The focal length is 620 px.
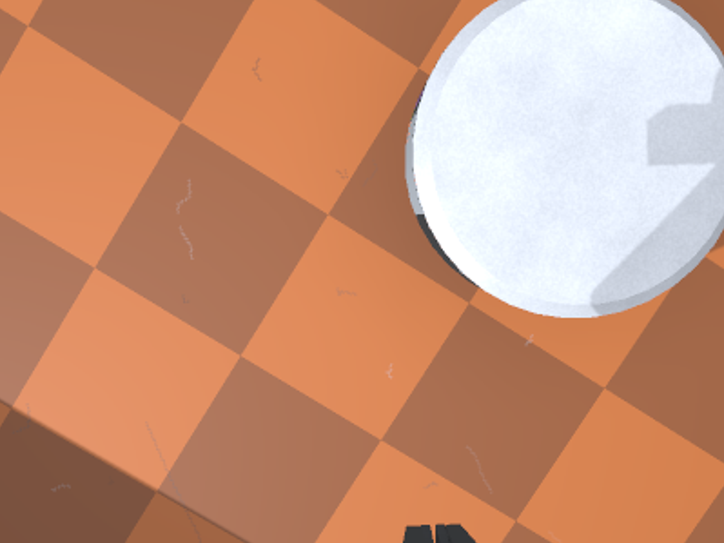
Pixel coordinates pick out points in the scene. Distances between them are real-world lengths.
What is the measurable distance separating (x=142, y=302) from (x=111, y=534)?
0.244 ft

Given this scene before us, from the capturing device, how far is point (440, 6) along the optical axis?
18.2 centimetres

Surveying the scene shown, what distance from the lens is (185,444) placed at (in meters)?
0.193

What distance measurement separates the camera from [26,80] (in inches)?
7.22

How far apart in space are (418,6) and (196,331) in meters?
0.117

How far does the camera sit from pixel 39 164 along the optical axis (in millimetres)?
186

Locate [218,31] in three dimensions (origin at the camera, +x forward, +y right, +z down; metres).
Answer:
(0.182, -0.042, -0.070)

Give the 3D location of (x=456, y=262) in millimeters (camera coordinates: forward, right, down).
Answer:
(157, 24, -2)

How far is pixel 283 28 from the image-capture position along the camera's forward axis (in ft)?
0.598

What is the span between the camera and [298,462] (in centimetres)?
19.4

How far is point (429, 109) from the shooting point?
5.96 inches

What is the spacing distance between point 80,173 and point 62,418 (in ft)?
0.246

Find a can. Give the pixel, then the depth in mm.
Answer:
(577, 148), 151 mm

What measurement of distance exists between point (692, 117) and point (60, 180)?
0.174 m

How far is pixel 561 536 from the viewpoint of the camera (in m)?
0.196
